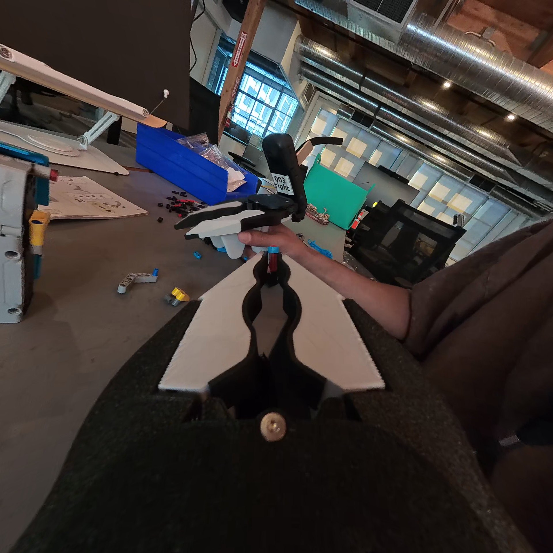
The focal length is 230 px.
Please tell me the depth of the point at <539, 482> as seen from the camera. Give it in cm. 18.0 cm
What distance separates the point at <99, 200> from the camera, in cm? 36.9 cm
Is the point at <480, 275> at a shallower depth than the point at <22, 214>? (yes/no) no
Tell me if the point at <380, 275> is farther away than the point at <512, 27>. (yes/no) no
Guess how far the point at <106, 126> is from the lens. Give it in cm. 47.2 cm
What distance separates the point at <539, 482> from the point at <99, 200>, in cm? 59.2 cm
